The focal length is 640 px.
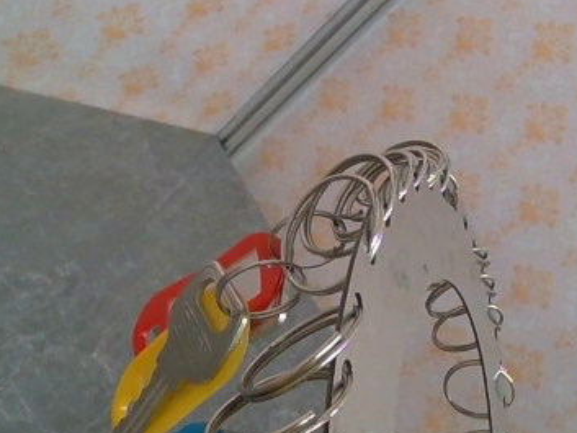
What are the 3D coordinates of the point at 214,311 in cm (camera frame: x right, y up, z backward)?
(-1.5, -1.9, -13.1)

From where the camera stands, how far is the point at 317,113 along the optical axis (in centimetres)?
89.1

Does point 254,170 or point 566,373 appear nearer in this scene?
point 566,373

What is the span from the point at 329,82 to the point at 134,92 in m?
0.261

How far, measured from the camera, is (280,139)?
0.925 metres

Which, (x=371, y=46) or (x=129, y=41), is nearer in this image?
(x=129, y=41)

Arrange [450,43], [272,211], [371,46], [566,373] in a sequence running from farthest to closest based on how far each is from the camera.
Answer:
[272,211] > [371,46] > [450,43] > [566,373]

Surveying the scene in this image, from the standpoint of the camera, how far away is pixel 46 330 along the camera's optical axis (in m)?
0.487

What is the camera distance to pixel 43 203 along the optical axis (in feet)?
1.883

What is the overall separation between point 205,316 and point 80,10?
1.905 ft

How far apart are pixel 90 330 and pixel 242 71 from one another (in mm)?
449

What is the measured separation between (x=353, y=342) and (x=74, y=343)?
448mm

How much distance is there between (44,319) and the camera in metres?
0.493

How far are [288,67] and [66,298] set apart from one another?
0.486m

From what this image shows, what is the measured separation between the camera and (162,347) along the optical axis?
0.138 metres

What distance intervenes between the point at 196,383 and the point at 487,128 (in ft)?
2.298

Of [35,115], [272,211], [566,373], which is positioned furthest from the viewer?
[272,211]

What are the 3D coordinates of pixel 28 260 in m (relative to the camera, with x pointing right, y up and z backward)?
(-0.206, -0.036, -0.521)

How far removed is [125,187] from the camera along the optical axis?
679mm

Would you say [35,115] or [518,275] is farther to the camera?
[518,275]

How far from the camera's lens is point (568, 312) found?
2.310 feet

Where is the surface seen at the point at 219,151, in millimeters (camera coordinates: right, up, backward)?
(-92, 88, -886)

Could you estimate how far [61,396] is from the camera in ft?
1.509
